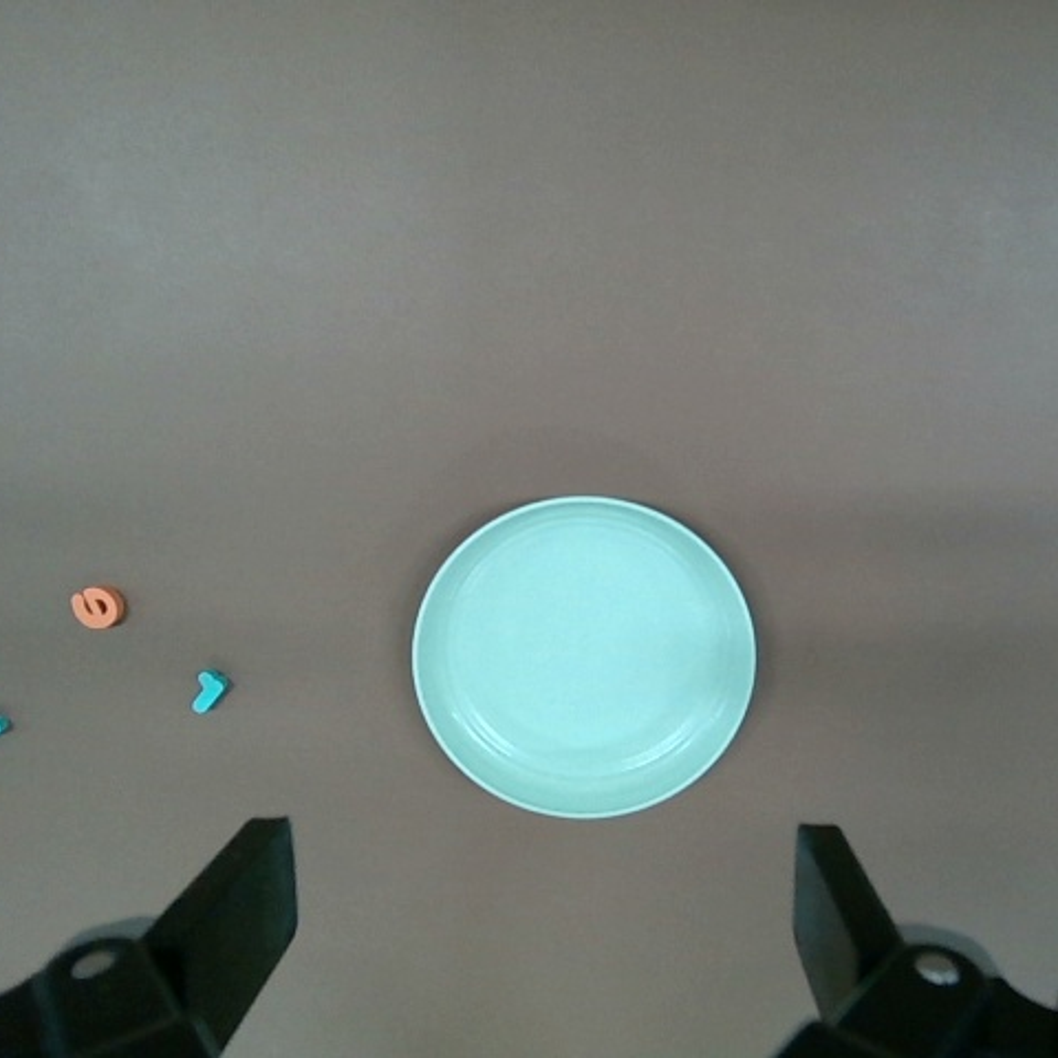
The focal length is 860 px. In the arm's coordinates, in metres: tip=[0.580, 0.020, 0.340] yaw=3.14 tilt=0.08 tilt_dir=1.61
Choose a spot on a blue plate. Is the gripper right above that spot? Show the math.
Blue plate: pixel (583, 638)
Where the gripper would land: (583, 522)
Error right in the image: about -0.001 m
Error up in the image: about -0.072 m
Image right, in the arm's axes = (cos(yaw), sin(yaw)) = (cos(3.14), sin(3.14)) = (-1.000, 0.002)
Image up, in the arm's axes = (-sin(yaw), cos(yaw)) = (-0.002, -1.000)
Move = error right * image right + error up * image up = -0.001 * (-1.000, 0.002) + (-0.072) * (-0.002, -1.000) = (0.001, 0.072) m
Target = tip + move = (0.580, 0.020) + (0.001, 0.072) = (0.581, 0.092) m
Distance to move = sqrt(0.001^2 + 0.072^2) = 0.072 m
Lined up (within 0.02 m)? 0.072 >= 0.02, so no
